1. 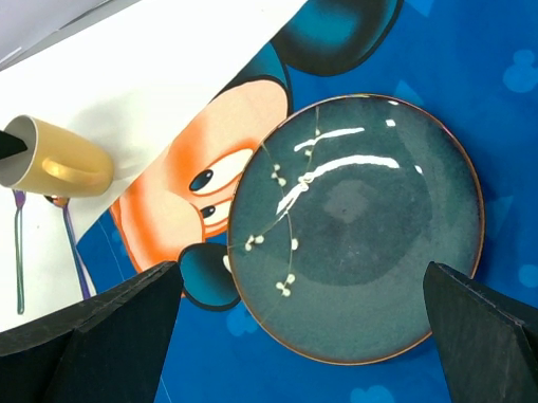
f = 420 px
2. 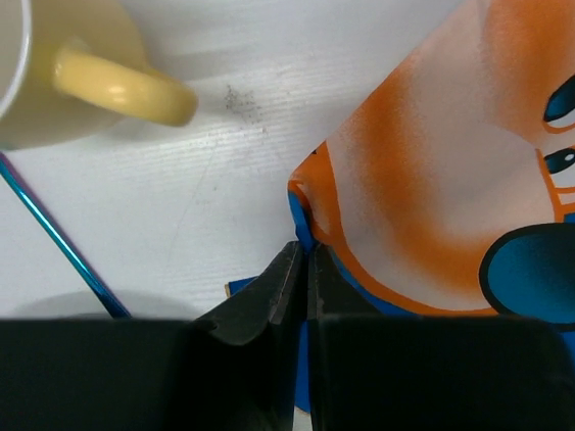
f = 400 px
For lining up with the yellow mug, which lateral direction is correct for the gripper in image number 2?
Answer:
left
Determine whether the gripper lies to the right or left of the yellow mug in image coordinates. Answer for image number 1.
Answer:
right
